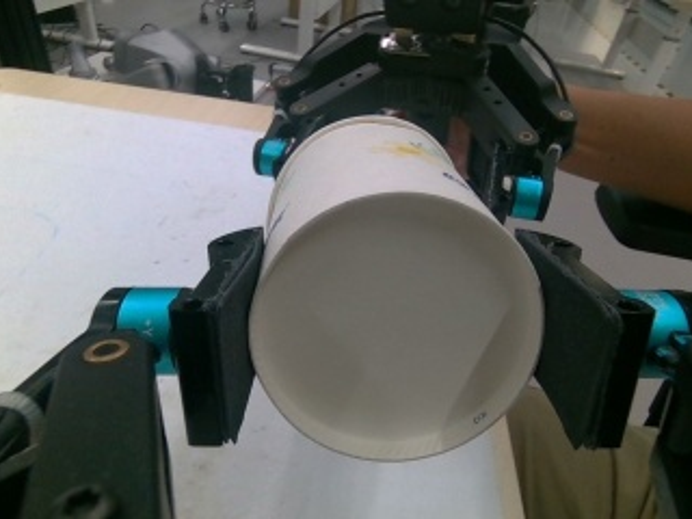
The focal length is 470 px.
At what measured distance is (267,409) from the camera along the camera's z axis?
250 millimetres

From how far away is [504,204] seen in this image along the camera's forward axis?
0.555 ft

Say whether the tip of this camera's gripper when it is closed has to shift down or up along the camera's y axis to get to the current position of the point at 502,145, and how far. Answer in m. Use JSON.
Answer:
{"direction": "up", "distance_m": 0.049}

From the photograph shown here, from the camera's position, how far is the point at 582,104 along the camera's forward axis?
0.299 m

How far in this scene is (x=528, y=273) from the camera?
0.269ft

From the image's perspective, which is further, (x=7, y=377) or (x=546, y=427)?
(x=546, y=427)

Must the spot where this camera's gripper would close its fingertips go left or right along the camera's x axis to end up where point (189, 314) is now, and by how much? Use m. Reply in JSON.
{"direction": "left", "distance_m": 0.035}

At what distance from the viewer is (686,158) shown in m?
0.302

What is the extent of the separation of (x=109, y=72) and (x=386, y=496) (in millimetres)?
2187

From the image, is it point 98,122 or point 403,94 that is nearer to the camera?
point 403,94

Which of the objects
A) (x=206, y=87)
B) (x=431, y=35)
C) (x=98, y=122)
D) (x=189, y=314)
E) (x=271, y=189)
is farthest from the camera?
(x=206, y=87)

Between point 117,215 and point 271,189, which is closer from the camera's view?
point 117,215

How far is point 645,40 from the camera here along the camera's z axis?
294.0cm

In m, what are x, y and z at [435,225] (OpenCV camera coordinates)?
(0.015, -0.006, 0.079)

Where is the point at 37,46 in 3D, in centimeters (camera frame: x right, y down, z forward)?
(-77.8, -53.8, 116.6)

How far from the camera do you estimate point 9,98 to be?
503 millimetres

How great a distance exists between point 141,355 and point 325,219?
0.035m

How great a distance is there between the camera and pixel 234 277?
8.2 cm

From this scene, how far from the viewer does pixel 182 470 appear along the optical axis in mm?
220

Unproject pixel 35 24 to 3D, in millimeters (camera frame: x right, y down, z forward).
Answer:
(-769, -582, 1144)

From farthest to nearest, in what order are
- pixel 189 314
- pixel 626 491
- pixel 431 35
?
1. pixel 626 491
2. pixel 431 35
3. pixel 189 314

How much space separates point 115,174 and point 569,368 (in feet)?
1.378

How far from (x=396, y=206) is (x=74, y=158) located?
0.436 metres

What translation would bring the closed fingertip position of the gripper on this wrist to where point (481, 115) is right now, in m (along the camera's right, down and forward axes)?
(0.045, -0.065, 0.079)

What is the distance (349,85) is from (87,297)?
0.216 meters

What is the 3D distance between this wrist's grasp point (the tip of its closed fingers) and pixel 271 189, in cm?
32.8
